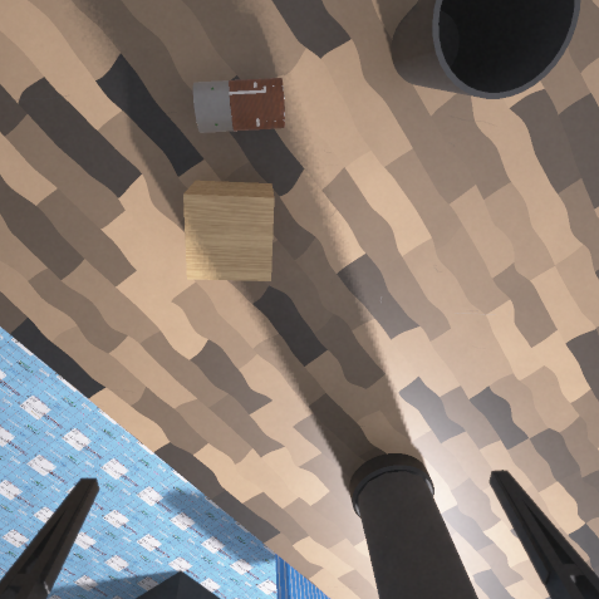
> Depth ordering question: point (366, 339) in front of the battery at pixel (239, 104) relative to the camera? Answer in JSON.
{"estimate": false}
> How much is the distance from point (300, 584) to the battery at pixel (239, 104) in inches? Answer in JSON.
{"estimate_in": 60.6}
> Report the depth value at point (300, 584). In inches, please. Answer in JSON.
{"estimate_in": 55.6}
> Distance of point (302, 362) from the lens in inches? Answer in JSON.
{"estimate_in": 16.3}
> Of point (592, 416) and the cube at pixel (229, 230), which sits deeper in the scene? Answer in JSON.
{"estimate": "point (592, 416)"}
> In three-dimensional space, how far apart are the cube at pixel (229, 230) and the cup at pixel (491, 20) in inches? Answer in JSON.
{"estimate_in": 8.4}
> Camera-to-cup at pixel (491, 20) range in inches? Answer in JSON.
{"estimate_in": 10.7}
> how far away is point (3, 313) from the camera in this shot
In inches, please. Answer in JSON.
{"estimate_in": 14.5}
